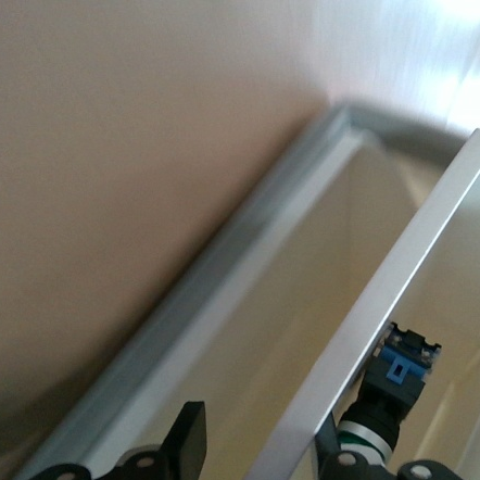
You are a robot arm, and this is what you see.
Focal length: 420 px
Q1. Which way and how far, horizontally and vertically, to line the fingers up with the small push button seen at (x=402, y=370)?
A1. About 2.5 inches to the right and 0.5 inches up.

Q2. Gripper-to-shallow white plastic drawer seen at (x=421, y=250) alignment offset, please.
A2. That's 2.4 inches to the right and 2.7 inches up.

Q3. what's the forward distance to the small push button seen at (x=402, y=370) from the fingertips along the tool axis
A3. It's 0.9 inches.

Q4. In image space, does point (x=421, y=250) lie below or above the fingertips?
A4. In the camera image, point (x=421, y=250) is above the fingertips.

